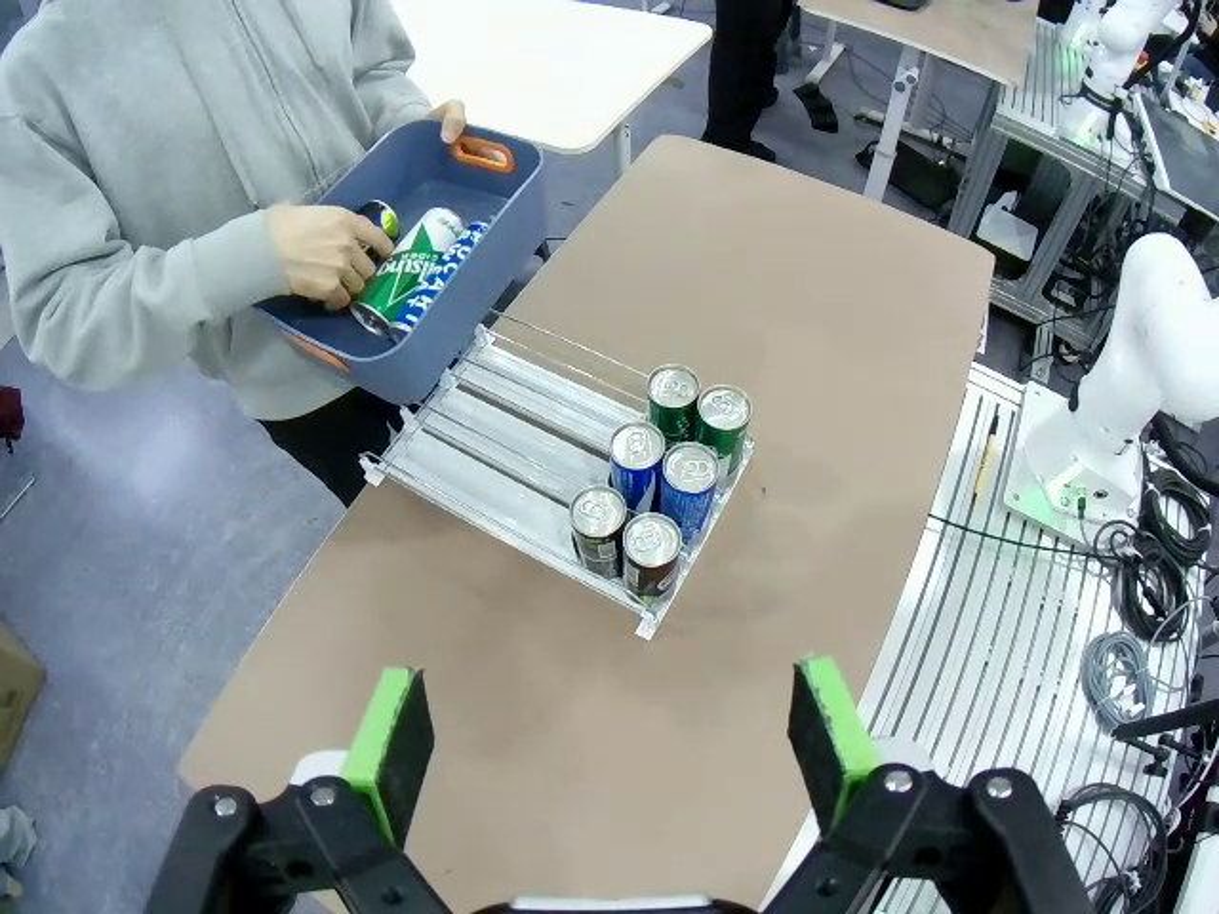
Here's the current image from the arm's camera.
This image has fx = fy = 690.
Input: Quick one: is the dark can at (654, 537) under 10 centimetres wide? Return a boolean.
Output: true
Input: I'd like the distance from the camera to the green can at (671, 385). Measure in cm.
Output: approx. 65.6 centimetres
